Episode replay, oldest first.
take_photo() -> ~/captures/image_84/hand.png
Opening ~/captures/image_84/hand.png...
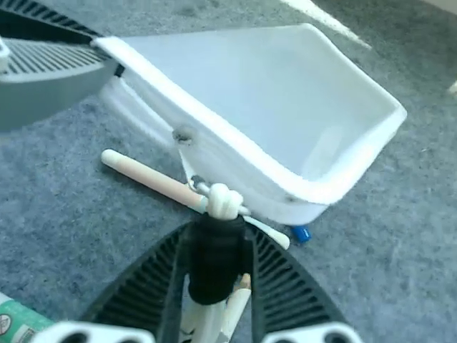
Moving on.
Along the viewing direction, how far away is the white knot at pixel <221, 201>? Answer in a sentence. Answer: The z-distance from the camera to the white knot at pixel <221, 201> is 12.0 cm.
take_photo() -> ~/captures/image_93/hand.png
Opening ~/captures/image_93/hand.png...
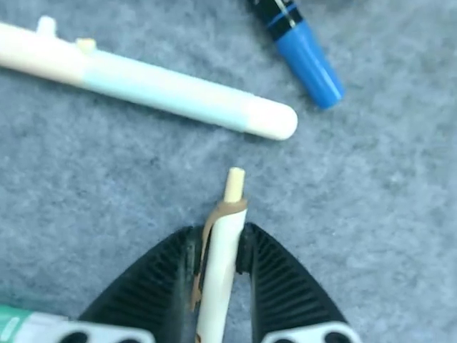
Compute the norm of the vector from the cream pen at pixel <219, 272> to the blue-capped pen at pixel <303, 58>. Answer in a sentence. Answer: Going straight from the cream pen at pixel <219, 272> to the blue-capped pen at pixel <303, 58> covers 7.4 cm.
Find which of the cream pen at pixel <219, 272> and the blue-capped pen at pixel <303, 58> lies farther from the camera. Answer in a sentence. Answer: Of the two, the cream pen at pixel <219, 272> and the blue-capped pen at pixel <303, 58>, the farther is the cream pen.
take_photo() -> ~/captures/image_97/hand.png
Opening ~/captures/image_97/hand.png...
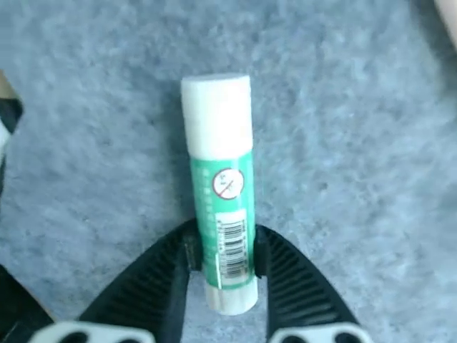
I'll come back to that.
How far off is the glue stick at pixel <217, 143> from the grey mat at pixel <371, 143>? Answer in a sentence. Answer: The distance from the grey mat at pixel <371, 143> to the glue stick at pixel <217, 143> is 5.3 cm.
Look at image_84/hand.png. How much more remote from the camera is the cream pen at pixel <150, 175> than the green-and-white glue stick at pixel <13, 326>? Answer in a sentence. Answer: Taking the green-and-white glue stick at pixel <13, 326> as the reference, the cream pen at pixel <150, 175> is farther away by 6.2 cm.
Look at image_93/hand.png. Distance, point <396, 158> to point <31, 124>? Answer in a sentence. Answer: A string stretched from point <396, 158> to point <31, 124> would measure 12.0 cm.
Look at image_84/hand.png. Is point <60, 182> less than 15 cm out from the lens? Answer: no
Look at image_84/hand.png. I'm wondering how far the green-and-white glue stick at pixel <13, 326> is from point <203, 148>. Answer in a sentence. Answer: A string stretched from point <203, 148> to the green-and-white glue stick at pixel <13, 326> would measure 12.6 cm.
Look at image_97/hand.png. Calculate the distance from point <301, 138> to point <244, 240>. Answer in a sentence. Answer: Point <301, 138> and point <244, 240> are 3.8 cm apart.
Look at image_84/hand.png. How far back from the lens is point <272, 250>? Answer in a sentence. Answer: Along the camera's viewing axis, point <272, 250> is 10.9 cm out.
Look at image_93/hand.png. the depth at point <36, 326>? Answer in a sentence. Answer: From where the picture was taken, point <36, 326> is about 12.1 cm away.
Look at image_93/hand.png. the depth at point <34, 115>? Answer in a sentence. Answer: The picture puts point <34, 115> at a depth of 10.8 cm.
